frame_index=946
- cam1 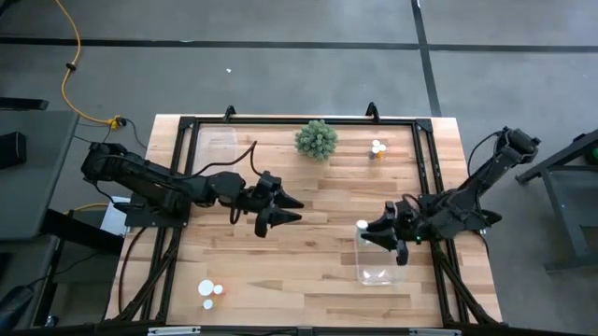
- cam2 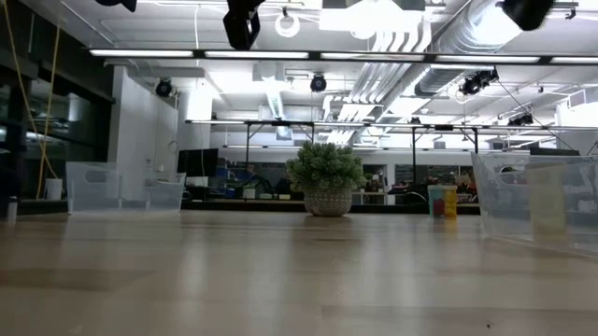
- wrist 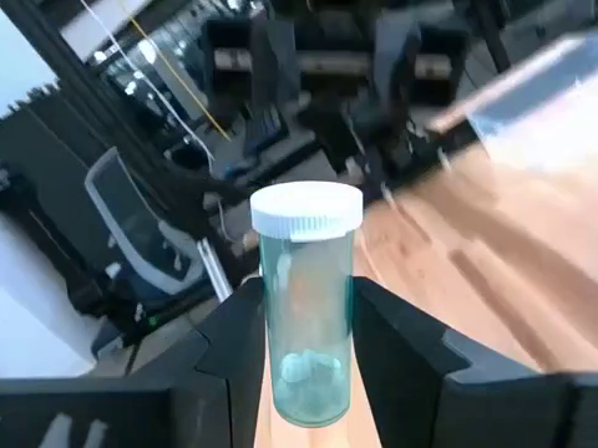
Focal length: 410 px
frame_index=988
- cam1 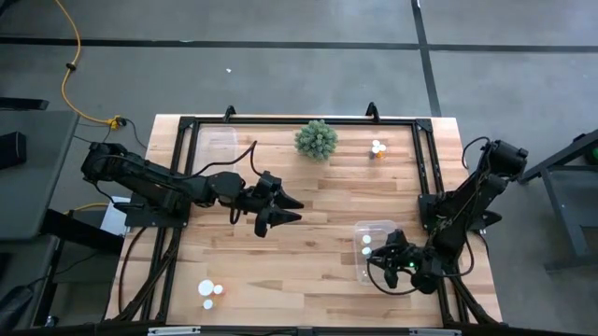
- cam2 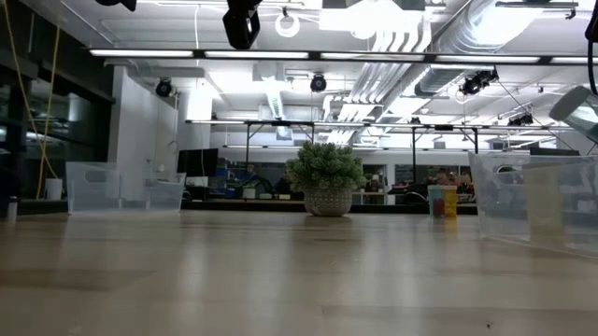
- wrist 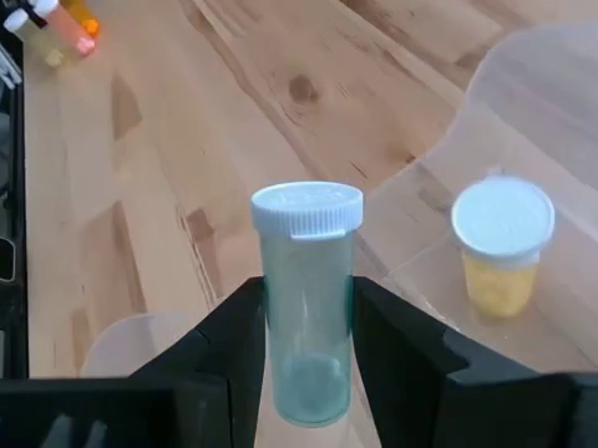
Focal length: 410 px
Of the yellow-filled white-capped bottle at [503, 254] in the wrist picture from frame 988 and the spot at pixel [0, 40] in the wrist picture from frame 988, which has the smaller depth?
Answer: The nearer one is the yellow-filled white-capped bottle at [503, 254] in the wrist picture from frame 988.
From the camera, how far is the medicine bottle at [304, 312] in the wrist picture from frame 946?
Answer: 9.6 cm or so.
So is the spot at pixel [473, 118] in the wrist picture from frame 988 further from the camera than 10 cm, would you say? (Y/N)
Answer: Y
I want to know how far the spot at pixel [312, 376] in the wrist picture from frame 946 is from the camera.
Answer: The camera is 10.0 cm from the spot at pixel [312, 376] in the wrist picture from frame 946.
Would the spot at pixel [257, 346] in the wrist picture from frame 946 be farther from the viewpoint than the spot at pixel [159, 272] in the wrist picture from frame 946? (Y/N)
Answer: N
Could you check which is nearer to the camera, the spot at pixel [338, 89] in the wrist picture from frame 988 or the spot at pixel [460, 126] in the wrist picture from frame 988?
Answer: Going with the spot at pixel [460, 126] in the wrist picture from frame 988.
